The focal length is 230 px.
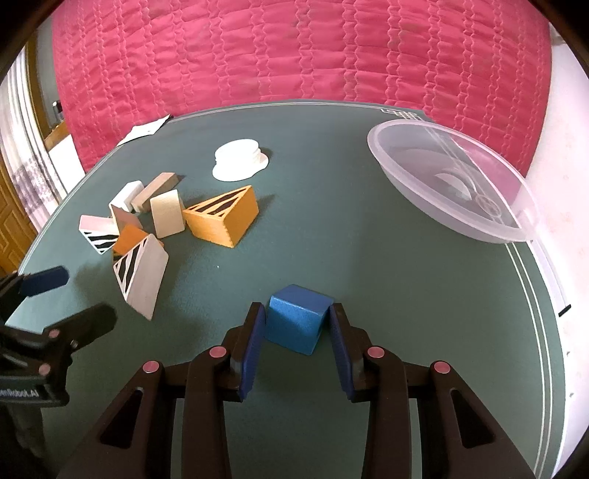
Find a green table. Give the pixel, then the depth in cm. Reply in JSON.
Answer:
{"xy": [331, 228], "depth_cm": 17.6}

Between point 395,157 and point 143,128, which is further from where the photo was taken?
point 143,128

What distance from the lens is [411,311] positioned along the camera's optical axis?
128mm

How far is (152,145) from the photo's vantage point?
1.165 feet

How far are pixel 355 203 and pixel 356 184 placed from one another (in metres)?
0.03

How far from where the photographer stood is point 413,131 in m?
0.25

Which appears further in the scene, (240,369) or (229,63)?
(229,63)

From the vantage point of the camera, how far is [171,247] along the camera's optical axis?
0.17m

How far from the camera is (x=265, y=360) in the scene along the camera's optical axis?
116 millimetres

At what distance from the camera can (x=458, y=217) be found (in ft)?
0.44

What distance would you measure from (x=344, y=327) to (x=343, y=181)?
15.9 cm

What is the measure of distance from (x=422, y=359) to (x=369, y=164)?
0.21m

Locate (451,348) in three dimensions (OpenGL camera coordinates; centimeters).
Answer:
(9.8, -6.2, -10.7)

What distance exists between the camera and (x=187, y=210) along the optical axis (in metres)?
0.16

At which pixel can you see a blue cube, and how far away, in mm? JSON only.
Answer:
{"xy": [296, 318], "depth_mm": 115}

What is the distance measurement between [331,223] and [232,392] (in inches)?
5.66

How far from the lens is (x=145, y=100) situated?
429mm

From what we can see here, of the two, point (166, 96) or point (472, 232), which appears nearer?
point (472, 232)

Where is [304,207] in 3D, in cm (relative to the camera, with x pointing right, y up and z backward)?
(0.8, 3.6, -19.4)

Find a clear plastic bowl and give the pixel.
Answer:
(452, 184)
